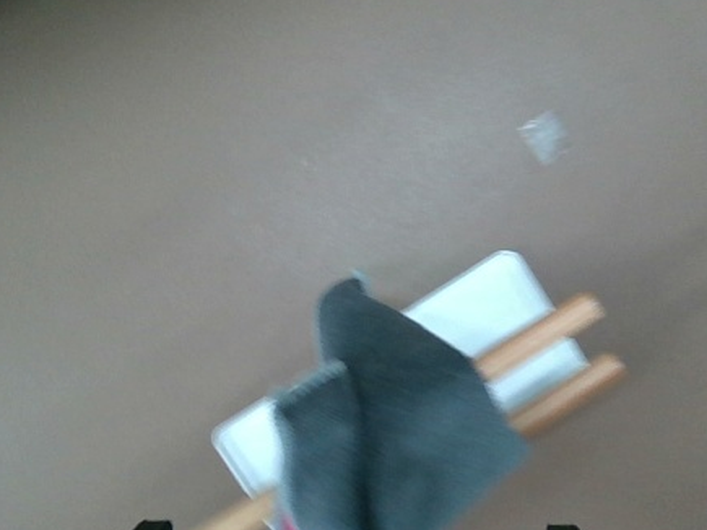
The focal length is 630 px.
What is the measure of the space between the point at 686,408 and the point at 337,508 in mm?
271

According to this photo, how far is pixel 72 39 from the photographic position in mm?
437

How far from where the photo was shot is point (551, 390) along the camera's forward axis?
0.316m

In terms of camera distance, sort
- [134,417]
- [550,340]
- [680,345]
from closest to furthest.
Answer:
[550,340] → [680,345] → [134,417]

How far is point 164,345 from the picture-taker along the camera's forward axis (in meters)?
0.432

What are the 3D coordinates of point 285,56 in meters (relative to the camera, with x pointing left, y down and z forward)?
(0.044, -0.137, 0.427)

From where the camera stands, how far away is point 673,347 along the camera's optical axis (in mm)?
407

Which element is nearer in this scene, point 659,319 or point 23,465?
point 659,319

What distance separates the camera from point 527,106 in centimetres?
41.5

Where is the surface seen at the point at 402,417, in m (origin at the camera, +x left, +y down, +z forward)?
(-0.022, 0.068, 0.278)

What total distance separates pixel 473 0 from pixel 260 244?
21.4 centimetres

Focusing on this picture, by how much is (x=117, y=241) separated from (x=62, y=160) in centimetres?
6.5

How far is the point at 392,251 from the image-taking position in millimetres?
421

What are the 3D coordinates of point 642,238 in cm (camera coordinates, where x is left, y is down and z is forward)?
(-19.4, -1.8, 40.9)

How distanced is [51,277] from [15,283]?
0.025m

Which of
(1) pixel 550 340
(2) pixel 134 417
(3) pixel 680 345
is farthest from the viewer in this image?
(2) pixel 134 417

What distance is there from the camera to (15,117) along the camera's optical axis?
1.442 ft

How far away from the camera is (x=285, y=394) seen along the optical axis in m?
0.268

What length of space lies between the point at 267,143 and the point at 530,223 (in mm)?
183

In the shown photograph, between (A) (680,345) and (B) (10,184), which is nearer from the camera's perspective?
(A) (680,345)

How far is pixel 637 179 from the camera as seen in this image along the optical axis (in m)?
0.410

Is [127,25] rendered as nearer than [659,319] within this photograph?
No

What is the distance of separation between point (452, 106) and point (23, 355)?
0.333 meters
